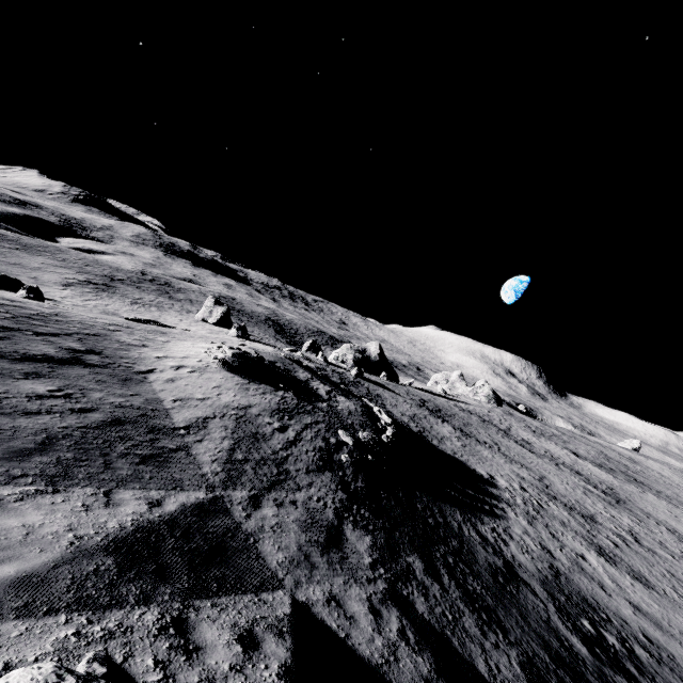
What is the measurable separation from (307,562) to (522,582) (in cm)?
1103

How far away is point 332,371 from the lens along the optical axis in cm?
4028

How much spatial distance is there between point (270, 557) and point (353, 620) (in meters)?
2.38

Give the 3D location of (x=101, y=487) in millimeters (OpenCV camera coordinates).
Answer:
(-5678, 3452, 8094)

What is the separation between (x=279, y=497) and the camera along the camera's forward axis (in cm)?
1166

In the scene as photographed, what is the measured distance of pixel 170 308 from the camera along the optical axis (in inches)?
2361

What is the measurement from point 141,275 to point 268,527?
83.8 m

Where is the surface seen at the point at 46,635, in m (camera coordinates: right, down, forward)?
(-3.43, 3.42, 3.97)

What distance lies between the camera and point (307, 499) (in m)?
12.5

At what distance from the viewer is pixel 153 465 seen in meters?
9.88

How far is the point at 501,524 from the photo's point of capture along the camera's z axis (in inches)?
776

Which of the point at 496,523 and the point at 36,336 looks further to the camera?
the point at 496,523

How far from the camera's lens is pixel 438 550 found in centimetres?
1374

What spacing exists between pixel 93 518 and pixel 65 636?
295cm

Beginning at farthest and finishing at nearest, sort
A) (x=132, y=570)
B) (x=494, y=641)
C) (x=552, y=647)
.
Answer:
1. (x=552, y=647)
2. (x=494, y=641)
3. (x=132, y=570)

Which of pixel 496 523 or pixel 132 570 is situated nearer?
pixel 132 570

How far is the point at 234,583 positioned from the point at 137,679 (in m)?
3.32

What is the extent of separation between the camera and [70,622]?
432 centimetres

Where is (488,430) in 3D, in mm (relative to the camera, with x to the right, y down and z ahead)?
(20988, 12745, 48844)

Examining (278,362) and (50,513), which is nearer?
(50,513)

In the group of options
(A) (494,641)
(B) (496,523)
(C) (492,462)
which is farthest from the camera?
(C) (492,462)

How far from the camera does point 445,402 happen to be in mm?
58312

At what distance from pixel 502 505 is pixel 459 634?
1584 centimetres
